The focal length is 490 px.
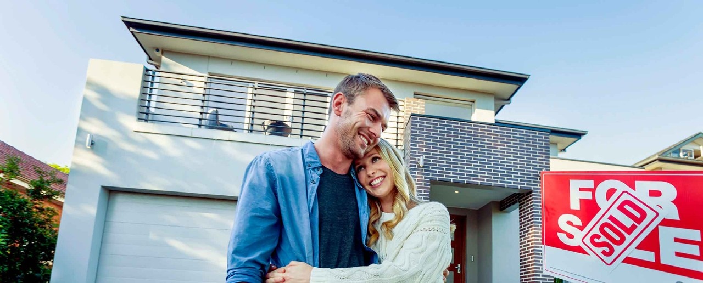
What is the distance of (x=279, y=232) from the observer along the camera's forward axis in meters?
2.05

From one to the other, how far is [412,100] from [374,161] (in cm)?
873

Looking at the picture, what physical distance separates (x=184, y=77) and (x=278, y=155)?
9765 mm

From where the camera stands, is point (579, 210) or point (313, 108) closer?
point (579, 210)

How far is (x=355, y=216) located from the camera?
226 cm

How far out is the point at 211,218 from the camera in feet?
29.8

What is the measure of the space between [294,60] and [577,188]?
732 cm

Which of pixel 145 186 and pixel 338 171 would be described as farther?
pixel 145 186

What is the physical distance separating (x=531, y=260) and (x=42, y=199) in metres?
9.51

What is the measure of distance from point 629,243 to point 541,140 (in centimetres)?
571

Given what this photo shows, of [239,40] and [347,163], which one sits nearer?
[347,163]

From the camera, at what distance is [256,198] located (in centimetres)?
197

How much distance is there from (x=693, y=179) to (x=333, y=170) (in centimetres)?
354

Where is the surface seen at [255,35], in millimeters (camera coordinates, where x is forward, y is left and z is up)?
(10805, 2133, 2340)

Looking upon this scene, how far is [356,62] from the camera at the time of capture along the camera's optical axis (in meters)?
11.4

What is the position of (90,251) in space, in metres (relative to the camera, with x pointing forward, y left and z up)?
(8.41, 4.49, -1.90)

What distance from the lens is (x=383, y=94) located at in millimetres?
2332

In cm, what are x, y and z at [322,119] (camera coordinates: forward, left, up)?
(938, 55, 42)

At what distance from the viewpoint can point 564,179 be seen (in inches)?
234

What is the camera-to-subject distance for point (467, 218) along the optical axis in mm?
13312

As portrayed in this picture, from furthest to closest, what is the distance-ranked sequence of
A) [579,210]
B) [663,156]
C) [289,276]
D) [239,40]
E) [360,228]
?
[663,156] > [239,40] > [579,210] > [360,228] > [289,276]

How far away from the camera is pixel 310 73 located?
38.7 ft

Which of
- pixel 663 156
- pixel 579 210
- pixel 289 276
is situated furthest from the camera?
pixel 663 156
